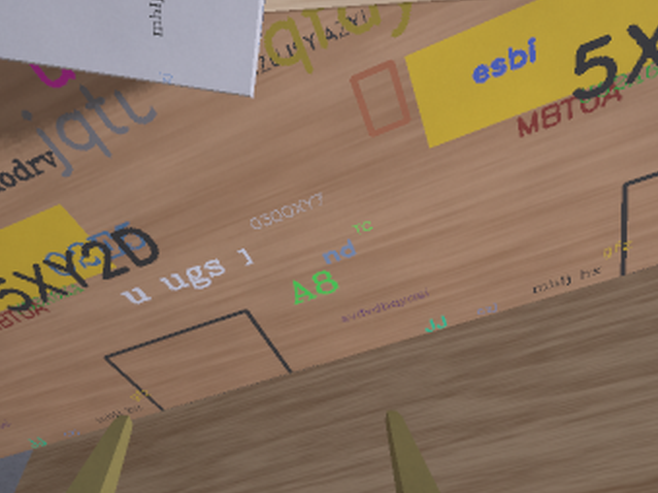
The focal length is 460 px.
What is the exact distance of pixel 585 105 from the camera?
191mm

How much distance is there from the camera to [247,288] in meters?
0.236

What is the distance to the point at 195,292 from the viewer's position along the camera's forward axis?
235 millimetres

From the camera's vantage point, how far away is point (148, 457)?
1.778ft

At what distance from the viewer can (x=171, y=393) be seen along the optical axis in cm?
28.5

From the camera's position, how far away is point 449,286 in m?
0.247

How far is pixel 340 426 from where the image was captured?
0.485 metres

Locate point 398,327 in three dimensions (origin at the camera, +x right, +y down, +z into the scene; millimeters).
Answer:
(38, 46, 264)

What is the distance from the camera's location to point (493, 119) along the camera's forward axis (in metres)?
0.191

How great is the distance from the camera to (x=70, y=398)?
0.923 ft
